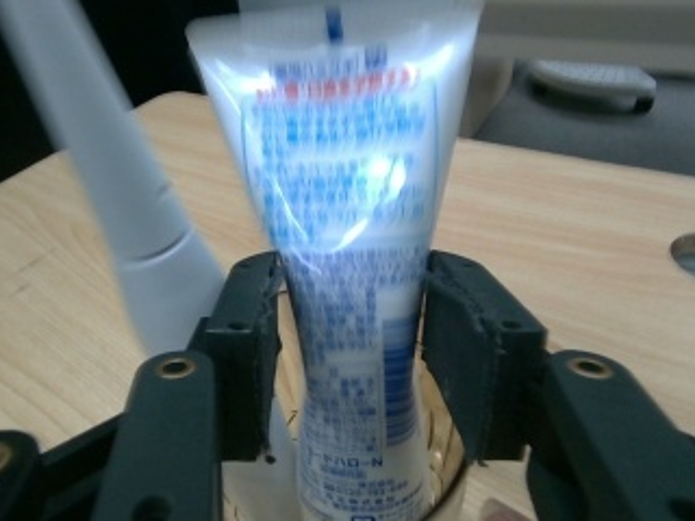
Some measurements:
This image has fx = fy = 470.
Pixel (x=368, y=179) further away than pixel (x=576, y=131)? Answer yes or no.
No.
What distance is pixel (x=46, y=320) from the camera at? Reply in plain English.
The range from the camera to pixel (x=46, y=320) is 0.284 m.
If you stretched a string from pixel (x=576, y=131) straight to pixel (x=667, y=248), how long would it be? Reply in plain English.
From pixel (x=576, y=131) to pixel (x=667, y=248) it is 1.380 m.
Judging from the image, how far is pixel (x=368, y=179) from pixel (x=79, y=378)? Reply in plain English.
distance from pixel (x=368, y=179) to pixel (x=79, y=378) is roughly 0.233 m
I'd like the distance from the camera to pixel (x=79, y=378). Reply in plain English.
In camera coordinates, pixel (x=79, y=378) has a depth of 0.248 m.
